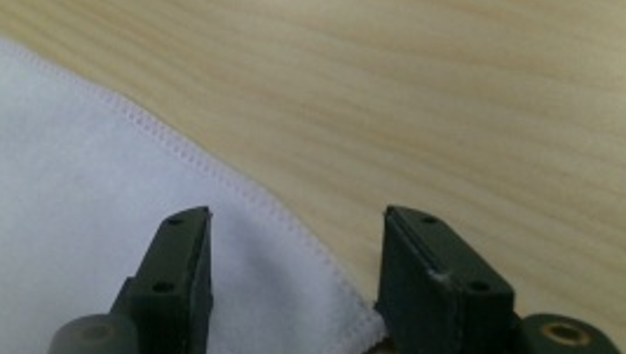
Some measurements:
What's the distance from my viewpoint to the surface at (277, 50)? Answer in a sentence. The camera is separated from the surface at (277, 50) by 15.6 centimeters.
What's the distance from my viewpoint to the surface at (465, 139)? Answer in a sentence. The camera is separated from the surface at (465, 139) by 13.7 centimeters.
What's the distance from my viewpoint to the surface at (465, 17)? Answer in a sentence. The camera is separated from the surface at (465, 17) by 16.0 centimeters.
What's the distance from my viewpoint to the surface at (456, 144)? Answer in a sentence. The camera is separated from the surface at (456, 144) by 13.6 centimeters.
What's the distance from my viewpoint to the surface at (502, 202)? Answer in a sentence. The camera is separated from the surface at (502, 202) by 12.7 centimeters.
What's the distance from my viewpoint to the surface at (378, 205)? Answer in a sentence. The camera is separated from the surface at (378, 205) by 12.7 centimeters.
